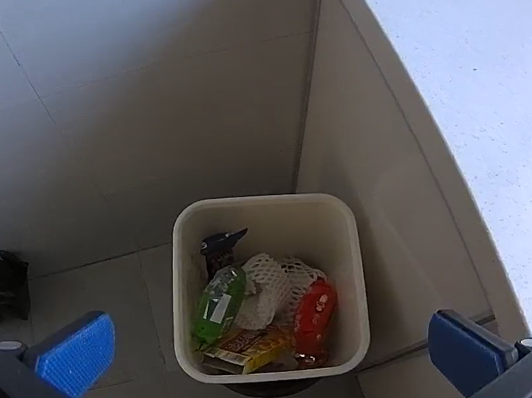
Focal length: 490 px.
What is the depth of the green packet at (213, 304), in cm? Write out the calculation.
Real size ≈ 5.1 cm
Opposite edges: (199, 298), (235, 315)
Size in pixels = √((235 - 199)² + (315 - 298)²) = 40 px
Depth = focal length · real size / size in pixels = 490 · 5.1 / 40 = 62.5 cm
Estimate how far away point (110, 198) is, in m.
0.76
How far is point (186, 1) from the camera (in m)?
0.46
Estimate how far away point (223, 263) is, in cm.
68.1
